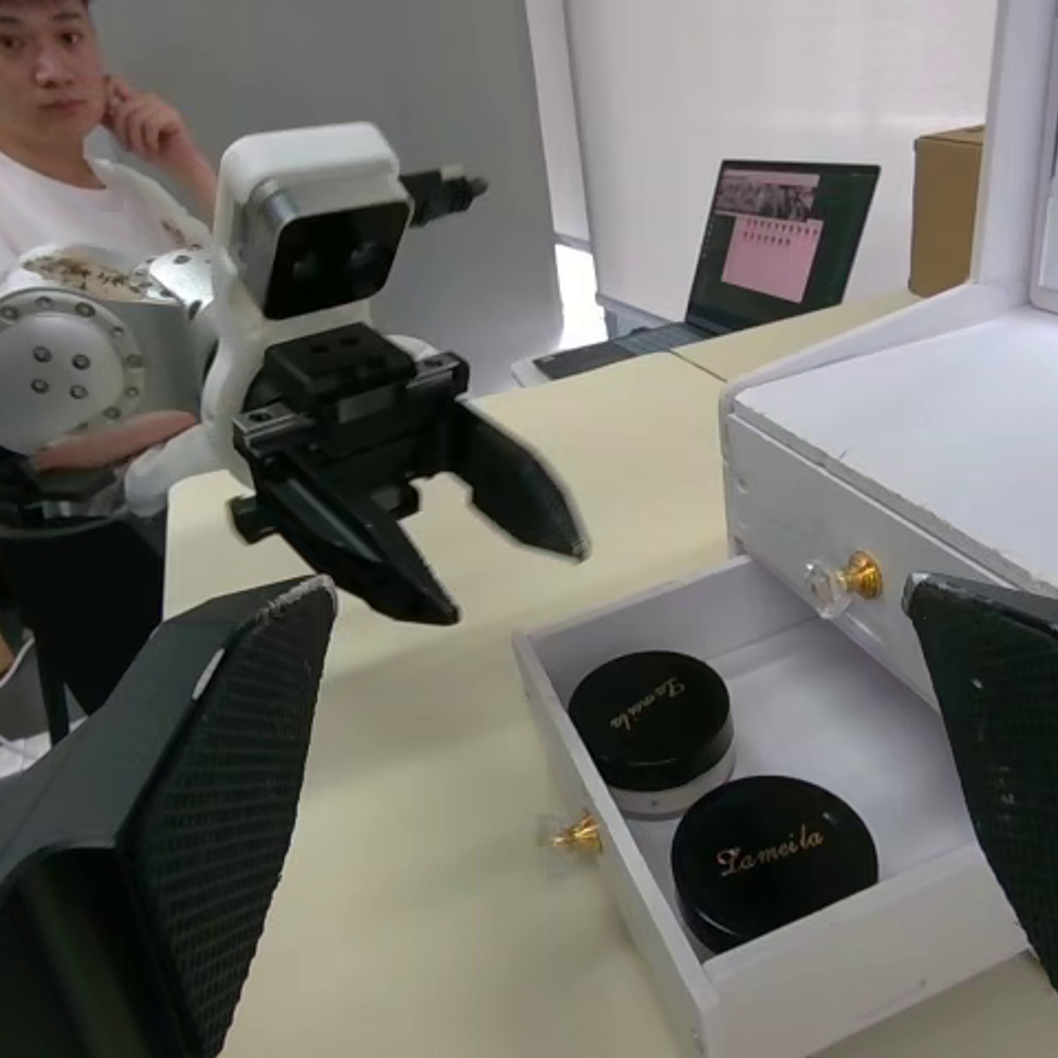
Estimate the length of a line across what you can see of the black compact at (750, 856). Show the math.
True size ≈ 5.2 cm
Edge pixels: (677, 889), (853, 812)
Size in pixels = √((853 - 677)² + (889 - 812)²) = 192 px
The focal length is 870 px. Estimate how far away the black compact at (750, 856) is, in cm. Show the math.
Distance = focal length · true size / size in pixels = 870 · 5.2 / 192 = 23.6 cm
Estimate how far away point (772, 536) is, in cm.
28.3
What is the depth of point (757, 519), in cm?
28.8
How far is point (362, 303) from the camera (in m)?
0.275
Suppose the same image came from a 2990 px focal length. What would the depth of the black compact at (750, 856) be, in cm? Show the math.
Distance = focal length · true size / size in pixels = 2990 · 5.2 / 192 = 81.0 cm
